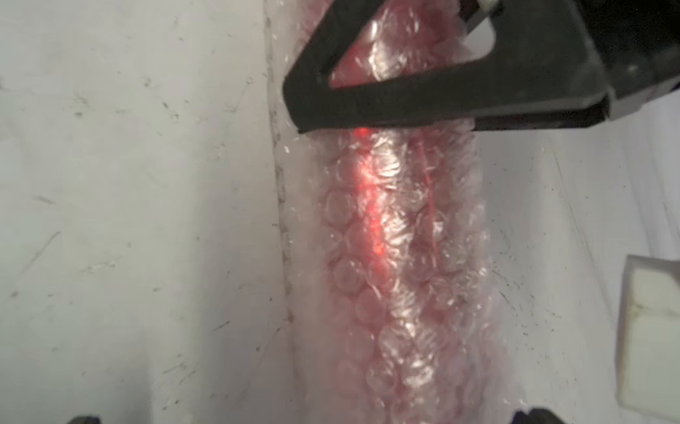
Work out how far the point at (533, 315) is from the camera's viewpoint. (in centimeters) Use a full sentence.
From the lens, the point at (533, 315) is about 28.1 centimeters away.
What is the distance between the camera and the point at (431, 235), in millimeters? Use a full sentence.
The point at (431, 235) is at a depth of 147 millimeters.
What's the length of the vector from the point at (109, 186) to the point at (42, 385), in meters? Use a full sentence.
Between the point at (109, 186) and the point at (42, 385), the distance is 0.054 meters.
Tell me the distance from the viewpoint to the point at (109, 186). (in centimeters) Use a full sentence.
The distance from the camera to the point at (109, 186) is 12.9 centimeters.
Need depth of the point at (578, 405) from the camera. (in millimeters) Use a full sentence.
The range from the camera to the point at (578, 405) is 314 millimeters.
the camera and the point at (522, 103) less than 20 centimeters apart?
Yes.
